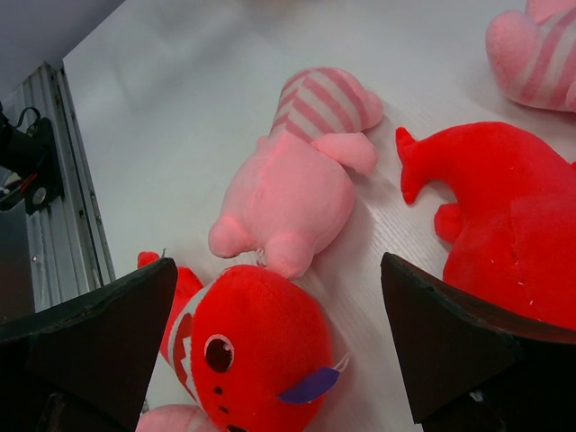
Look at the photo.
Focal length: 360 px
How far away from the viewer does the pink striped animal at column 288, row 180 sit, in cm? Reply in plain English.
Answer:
In camera coordinates, the pink striped animal at column 288, row 180 has a depth of 27.6 centimeters.
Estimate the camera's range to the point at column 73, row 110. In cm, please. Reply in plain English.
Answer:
The point at column 73, row 110 has a depth from the camera of 63.0 centimeters.
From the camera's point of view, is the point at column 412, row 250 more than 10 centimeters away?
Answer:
Yes.
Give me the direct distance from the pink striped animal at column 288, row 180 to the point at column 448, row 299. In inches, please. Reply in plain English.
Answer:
The segment joining the pink striped animal at column 288, row 180 and the point at column 448, row 299 has a length of 7.7 inches.
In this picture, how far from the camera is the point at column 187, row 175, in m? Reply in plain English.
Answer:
The distance from the camera to the point at column 187, row 175 is 0.432 meters.
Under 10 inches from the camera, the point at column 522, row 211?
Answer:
Yes.
